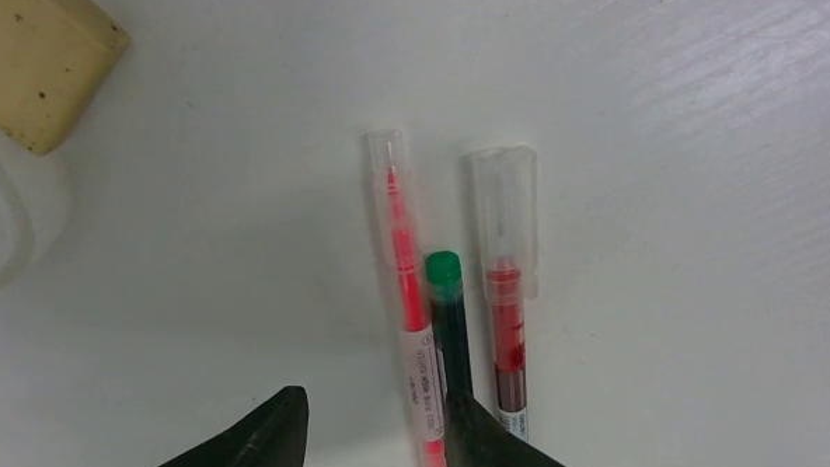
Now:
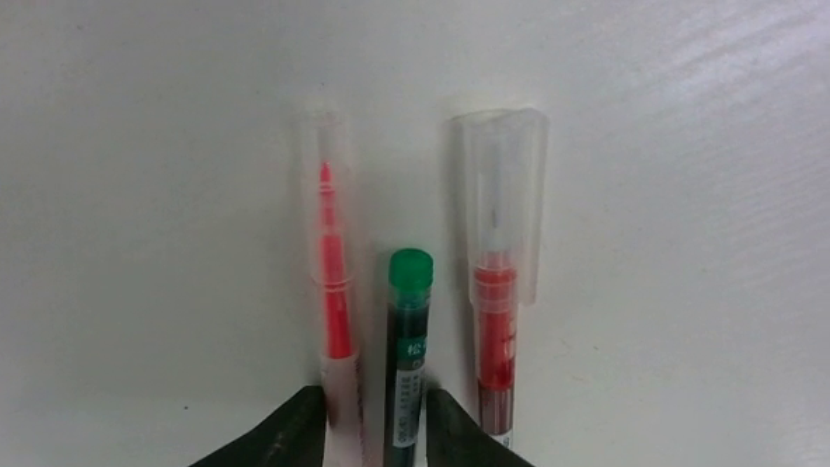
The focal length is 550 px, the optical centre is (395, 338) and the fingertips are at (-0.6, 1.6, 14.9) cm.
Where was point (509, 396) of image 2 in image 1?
[522, 376]
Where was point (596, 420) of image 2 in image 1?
[599, 397]
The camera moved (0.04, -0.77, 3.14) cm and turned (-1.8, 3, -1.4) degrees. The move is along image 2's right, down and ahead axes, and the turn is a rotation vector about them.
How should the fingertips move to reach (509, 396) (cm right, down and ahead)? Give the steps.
Match in image 1: (522, 376)
Lens distortion: small
With the camera's turn undone = (522, 376) rotated by (1.8, -3, 1.4) degrees = (491, 361)
Disparity in y = 361 - 396 = -35 px
Pixels from centre = 361 - 338 = 23 px
Depth = (focal length * move down - pixels from centre * move ahead) / disparity = (550 * (-0.77) - 23 * 3.14) / (-35) = (-423.5 - 72.22) / (-35) = -495.72 / (-35) = 14.2 cm
Right of the camera = (x - centre x) * depth / focal length = (509 - 395) * 14.2 / 550 = 2.9 cm
Down from the camera = (y - centre y) * depth / focal length = (396 - 338) * 14.2 / 550 = 1.5 cm
From the fingertips = (right, down, depth) - fingertips = (2.9, 1.5, 14.2) - (-0.6, 1.6, 14.9) = (3.5, -0.1, -0.7) cm
If I closed now, would that point be between the fingertips? maybe
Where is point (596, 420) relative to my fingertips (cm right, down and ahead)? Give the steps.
Match in image 1: (599, 397)
Lens distortion: small
With the camera's turn undone = (599, 397) rotated by (1.8, -3, 1.4) degrees = (565, 383)
Disparity in y = 383 - 420 = -37 px
Pixels from centre = 383 - 338 = 45 px
Depth = (focal length * move down - pixels from centre * move ahead) / disparity = (550 * (-0.77) - 45 * 3.14) / (-37) = (-423.5 - 141.3) / (-37) = -564.8 / (-37) = 15.3 cm
Right of the camera = (x - centre x) * depth / focal length = (596 - 395) * 15.3 / 550 = 5.6 cm
Down from the camera = (y - centre y) * depth / focal length = (420 - 338) * 15.3 / 550 = 2.3 cm
From the fingertips = (right, down, depth) - fingertips = (5.6, 2.3, 15.3) - (-0.6, 1.6, 14.9) = (6.2, 0.7, 0.4) cm
If I closed now, would that point be between the fingertips? no
